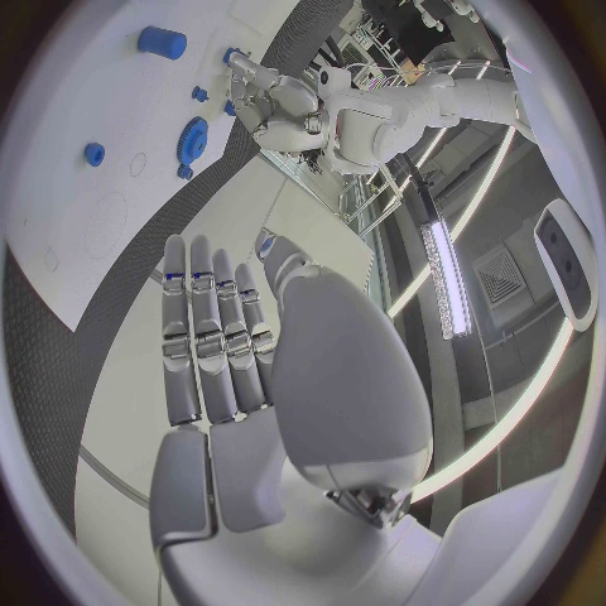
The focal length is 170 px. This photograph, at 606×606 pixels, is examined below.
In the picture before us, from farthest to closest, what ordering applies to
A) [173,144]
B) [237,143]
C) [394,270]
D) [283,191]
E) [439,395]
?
[394,270] > [439,395] > [283,191] > [237,143] > [173,144]

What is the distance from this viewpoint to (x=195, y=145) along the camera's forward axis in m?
0.179

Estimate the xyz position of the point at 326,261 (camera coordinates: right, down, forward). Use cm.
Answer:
(22.1, -26.1, 132.0)

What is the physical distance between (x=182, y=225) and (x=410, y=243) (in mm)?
3162

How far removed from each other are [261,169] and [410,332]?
238.7 cm

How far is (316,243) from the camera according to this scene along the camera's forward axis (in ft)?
4.155

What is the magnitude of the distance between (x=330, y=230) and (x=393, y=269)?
197.4 cm

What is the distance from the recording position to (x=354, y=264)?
1.414 metres

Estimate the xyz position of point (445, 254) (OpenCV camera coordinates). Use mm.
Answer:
(565, -151, 504)

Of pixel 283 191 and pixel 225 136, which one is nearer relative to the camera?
pixel 225 136

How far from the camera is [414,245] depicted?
2408 mm

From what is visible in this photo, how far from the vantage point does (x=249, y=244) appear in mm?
1096

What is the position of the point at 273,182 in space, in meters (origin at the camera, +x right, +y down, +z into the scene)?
(-0.183, -0.709, 1.125)

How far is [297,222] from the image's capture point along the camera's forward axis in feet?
3.932

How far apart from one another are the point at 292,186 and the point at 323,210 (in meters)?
0.279

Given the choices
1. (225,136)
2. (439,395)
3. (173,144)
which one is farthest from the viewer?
(439,395)

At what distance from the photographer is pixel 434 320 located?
180.4cm

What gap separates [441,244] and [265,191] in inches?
43.11

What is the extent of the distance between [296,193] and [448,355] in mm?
2127

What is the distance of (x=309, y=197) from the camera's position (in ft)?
3.862

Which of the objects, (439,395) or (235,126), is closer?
(235,126)

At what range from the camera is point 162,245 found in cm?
28.9

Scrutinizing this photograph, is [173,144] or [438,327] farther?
[438,327]
